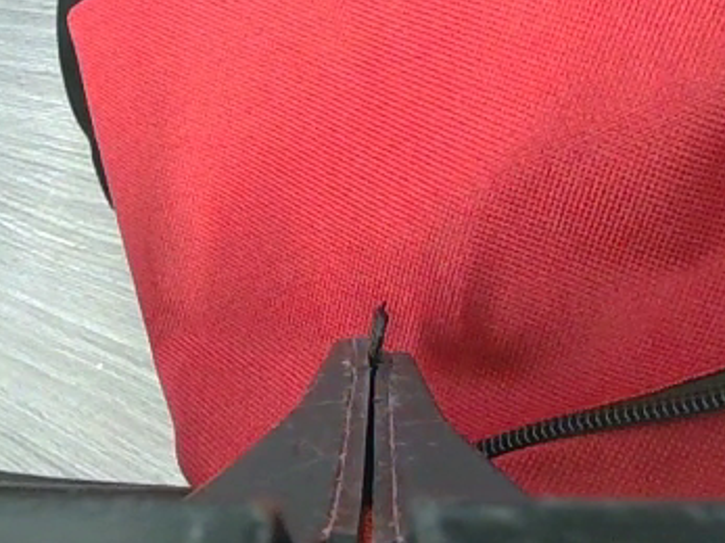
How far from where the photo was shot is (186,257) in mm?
201

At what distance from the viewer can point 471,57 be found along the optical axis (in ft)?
0.541

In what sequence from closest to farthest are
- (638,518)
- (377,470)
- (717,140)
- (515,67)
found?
(638,518)
(377,470)
(717,140)
(515,67)

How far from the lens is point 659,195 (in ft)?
0.470

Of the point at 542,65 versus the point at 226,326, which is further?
the point at 226,326

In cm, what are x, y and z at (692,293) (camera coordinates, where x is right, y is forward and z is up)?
(6.0, 14.6, -0.4)

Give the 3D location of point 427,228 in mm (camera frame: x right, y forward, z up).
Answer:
(13, 164, 9)

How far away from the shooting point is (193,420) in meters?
0.195

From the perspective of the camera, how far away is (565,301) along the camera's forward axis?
0.508 ft

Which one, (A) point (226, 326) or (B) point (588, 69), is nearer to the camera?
(B) point (588, 69)

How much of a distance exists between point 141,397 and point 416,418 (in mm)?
293

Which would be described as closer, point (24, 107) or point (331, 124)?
point (331, 124)

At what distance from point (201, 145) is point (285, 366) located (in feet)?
0.192

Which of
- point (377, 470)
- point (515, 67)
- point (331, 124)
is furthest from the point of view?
point (331, 124)

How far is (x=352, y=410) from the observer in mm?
110

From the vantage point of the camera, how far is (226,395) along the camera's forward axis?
19.1 cm

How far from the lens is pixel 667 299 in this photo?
148 millimetres

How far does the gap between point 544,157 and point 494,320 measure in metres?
0.033

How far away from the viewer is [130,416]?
0.379 m

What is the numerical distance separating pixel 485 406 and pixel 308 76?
8.3 cm

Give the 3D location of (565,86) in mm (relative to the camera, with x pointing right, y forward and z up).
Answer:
(38, 152, 35)

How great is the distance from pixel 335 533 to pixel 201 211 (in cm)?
14.0
